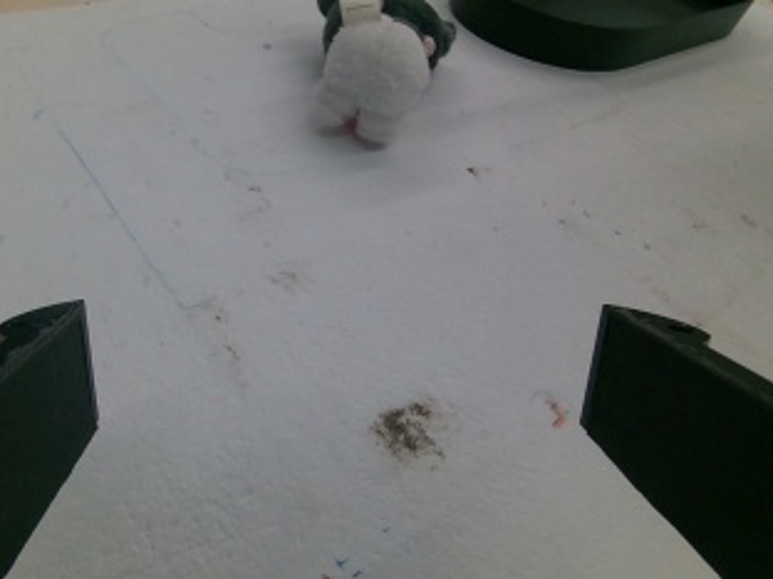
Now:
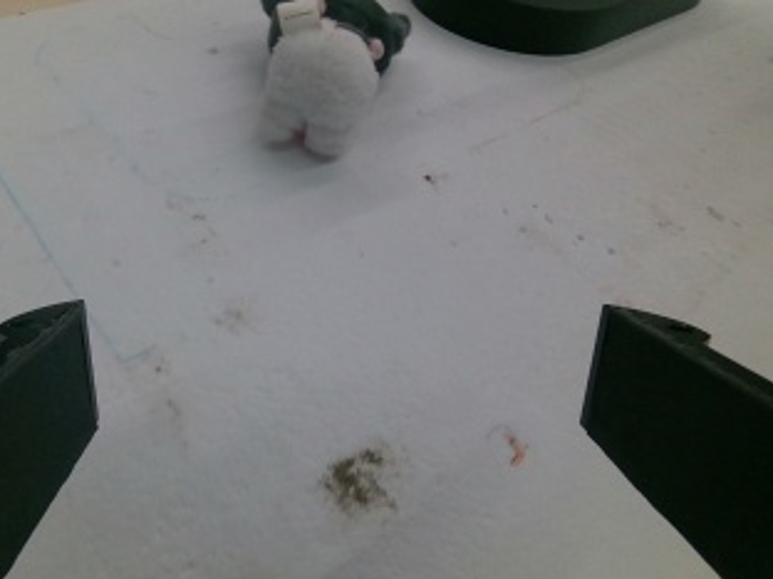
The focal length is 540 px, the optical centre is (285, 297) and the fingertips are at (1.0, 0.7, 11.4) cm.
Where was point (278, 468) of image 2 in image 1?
[332, 413]
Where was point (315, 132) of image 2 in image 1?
[367, 119]
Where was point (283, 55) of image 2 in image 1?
[343, 43]
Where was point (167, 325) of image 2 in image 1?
[226, 280]
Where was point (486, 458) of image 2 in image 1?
[529, 420]
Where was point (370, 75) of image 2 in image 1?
[424, 67]
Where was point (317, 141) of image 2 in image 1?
[368, 129]
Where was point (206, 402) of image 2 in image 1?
[263, 350]
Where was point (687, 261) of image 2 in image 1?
[721, 260]
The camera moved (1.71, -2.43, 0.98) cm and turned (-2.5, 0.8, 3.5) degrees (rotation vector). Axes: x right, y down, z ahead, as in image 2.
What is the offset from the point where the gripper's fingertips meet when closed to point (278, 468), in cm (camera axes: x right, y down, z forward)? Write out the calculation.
In image 1: (332, 413)
Lens distortion: small
With the camera's turn undone = (332, 413) rotated by (2.5, -0.8, -3.5) degrees = (330, 386)
Parallax in y = 386 - 468 = -82 px
Pixels from centre = 386 - 297 = 89 px
Depth = (focal length * move down - pixels from centre * move ahead) / parallax = (540 * (-2.43) - 89 * 0.98) / (-82) = (-1312.2 - 87.22) / (-82) = -1399.42 / (-82) = 17.1 cm
Right of the camera = (x - centre x) * depth / focal length = (278 - 285) * 17.1 / 540 = -0.2 cm
Down from the camera = (y - centre y) * depth / focal length = (468 - 297) * 17.1 / 540 = 5.4 cm
From the fingertips = (right, down, depth) - fingertips = (-0.2, 5.4, 17.1) - (1.0, 0.7, 11.4) = (-1.2, 4.7, 5.7) cm
Between the fingers? no
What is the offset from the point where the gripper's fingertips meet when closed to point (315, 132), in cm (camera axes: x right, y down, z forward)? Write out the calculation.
In image 1: (367, 119)
Lens distortion: small
With the camera's turn undone = (367, 119) rotated by (2.5, -0.8, -3.5) degrees = (349, 88)
Parallax in y = 88 - 132 = -44 px
Pixels from centre = 88 - 297 = -209 px
Depth = (focal length * move down - pixels from centre * move ahead) / parallax = (540 * (-2.43) - (-209) * 0.98) / (-44) = (-1312.2 - (-204.82)) / (-44) = -1107.38 / (-44) = 25.2 cm
Right of the camera = (x - centre x) * depth / focal length = (315 - 285) * 25.2 / 540 = 1.4 cm
Down from the camera = (y - centre y) * depth / focal length = (132 - 297) * 25.2 / 540 = -7.7 cm
From the fingertips = (right, down, depth) - fingertips = (1.4, -7.7, 25.2) - (1.0, 0.7, 11.4) = (0.4, -8.4, 13.8) cm
Between the fingers? no
